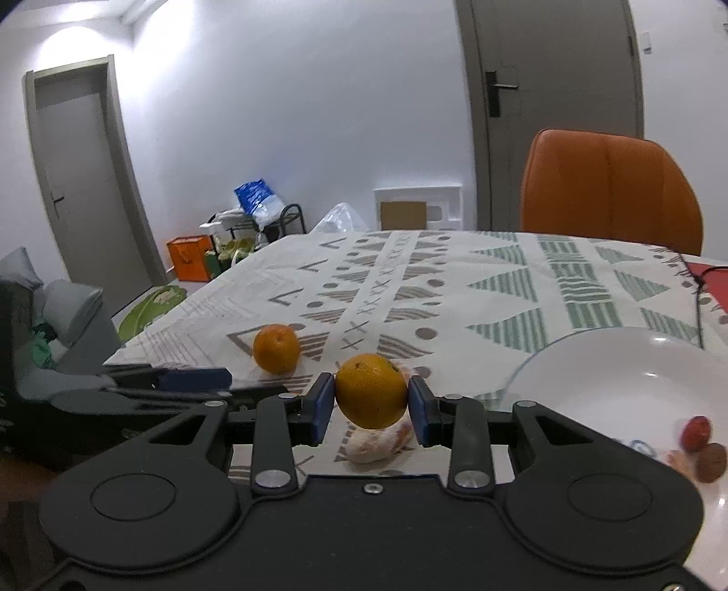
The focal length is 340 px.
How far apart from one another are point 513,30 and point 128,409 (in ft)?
5.817

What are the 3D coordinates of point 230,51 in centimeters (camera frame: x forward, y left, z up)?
(150.7, 86.2, 150.2)

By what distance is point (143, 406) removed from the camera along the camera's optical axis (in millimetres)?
119

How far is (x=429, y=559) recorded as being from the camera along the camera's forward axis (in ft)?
0.125

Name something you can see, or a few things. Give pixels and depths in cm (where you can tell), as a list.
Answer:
- small red fruits (698, 432)
- tabletop (456, 291): 35.2 cm
- pale peeled fruit (378, 443): 19.4 cm
- white plate (614, 363): 19.5 cm

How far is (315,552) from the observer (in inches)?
1.55

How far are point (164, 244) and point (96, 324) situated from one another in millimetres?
1410

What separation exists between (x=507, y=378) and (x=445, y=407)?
0.158 metres

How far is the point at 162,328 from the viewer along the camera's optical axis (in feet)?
1.212

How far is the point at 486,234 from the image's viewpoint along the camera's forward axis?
0.480 m

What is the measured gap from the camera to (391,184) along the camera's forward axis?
1.693 meters

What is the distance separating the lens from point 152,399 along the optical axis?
131mm

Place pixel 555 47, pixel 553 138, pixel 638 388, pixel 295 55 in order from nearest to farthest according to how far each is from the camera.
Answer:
pixel 638 388 → pixel 553 138 → pixel 555 47 → pixel 295 55

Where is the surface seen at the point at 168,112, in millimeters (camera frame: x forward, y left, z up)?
(1836, 1474, 1350)

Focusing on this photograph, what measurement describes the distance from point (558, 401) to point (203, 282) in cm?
252.0

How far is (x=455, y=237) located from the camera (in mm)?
485

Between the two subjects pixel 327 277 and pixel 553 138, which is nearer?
pixel 327 277

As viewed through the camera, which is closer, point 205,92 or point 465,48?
point 465,48
